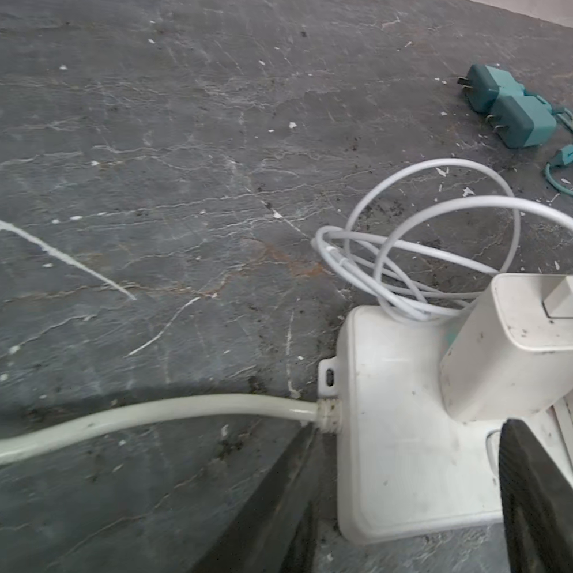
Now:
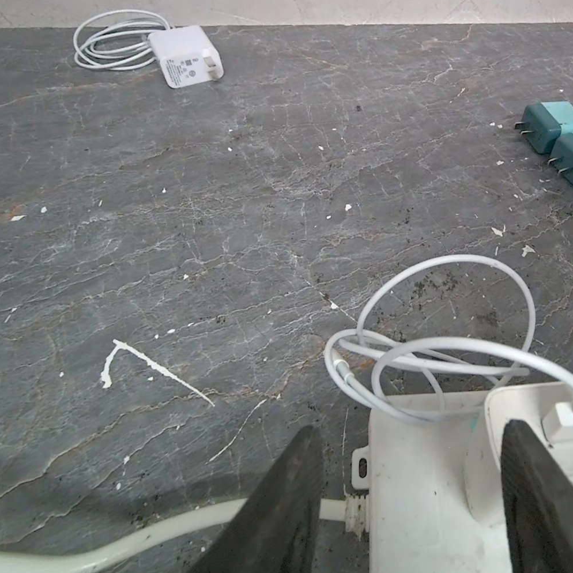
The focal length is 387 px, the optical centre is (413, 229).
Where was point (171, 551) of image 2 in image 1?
[84, 444]
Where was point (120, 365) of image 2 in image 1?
[4, 247]
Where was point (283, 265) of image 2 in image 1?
[219, 169]
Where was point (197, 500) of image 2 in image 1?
[114, 393]
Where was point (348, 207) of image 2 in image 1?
[292, 125]
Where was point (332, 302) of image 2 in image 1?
[276, 212]
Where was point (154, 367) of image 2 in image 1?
[53, 253]
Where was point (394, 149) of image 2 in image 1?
[341, 80]
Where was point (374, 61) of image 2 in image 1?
out of view
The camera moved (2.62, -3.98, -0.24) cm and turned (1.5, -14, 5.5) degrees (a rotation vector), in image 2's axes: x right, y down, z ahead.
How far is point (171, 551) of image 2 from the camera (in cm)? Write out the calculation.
In image 1: (84, 444)
Lens distortion: small, but non-square pixels can throw off triangulation
Depth ≈ 15.8 cm
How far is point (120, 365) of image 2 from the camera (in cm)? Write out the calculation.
In image 1: (4, 247)
Lens distortion: small, but non-square pixels can throw off triangulation
Depth ≈ 20.2 cm
